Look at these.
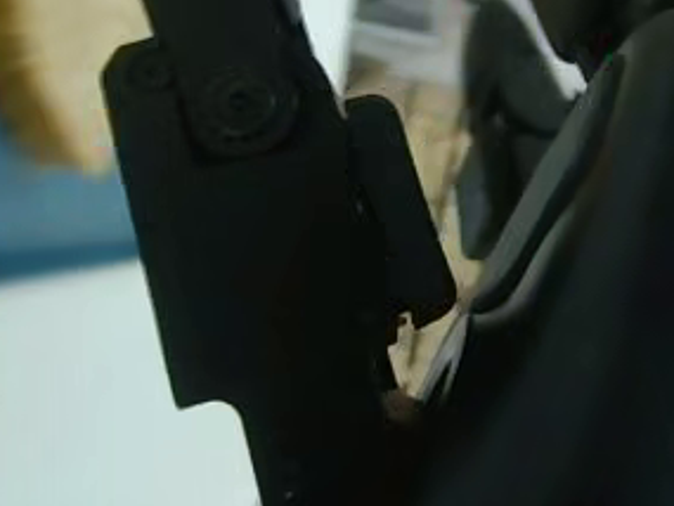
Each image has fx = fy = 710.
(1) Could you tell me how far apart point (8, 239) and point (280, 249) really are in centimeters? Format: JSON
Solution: {"estimate_cm": 14.2}
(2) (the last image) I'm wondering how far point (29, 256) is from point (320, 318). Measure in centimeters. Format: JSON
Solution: {"estimate_cm": 15.4}
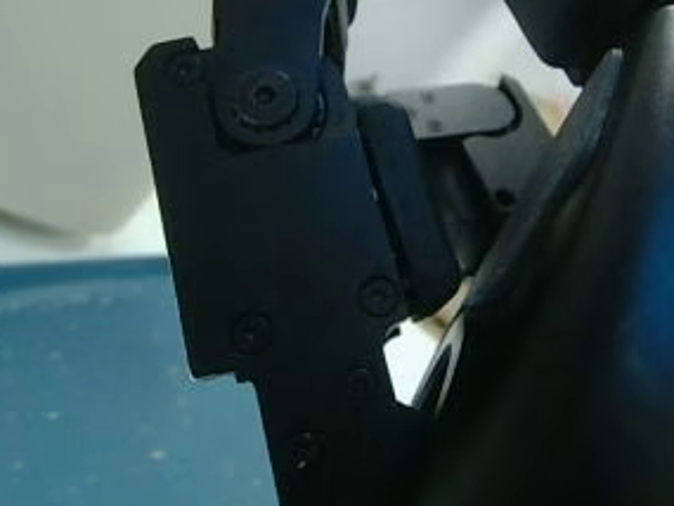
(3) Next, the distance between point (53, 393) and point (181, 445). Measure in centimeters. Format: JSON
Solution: {"estimate_cm": 4.6}
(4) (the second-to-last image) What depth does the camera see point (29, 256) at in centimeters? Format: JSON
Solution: {"estimate_cm": 20.4}
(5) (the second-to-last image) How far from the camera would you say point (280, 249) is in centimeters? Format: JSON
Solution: {"estimate_cm": 7.3}
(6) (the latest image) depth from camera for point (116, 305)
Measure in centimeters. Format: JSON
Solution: {"estimate_cm": 29.7}
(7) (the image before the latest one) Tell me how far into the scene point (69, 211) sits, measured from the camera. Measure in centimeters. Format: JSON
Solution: {"estimate_cm": 21.4}
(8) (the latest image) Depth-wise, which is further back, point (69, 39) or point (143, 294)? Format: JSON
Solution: {"estimate": "point (143, 294)"}
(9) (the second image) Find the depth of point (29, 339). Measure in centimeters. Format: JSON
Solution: {"estimate_cm": 24.5}
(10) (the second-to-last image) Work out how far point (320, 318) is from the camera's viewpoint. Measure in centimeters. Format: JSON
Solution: {"estimate_cm": 7.3}
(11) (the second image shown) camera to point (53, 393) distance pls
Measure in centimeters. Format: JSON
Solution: {"estimate_cm": 23.3}
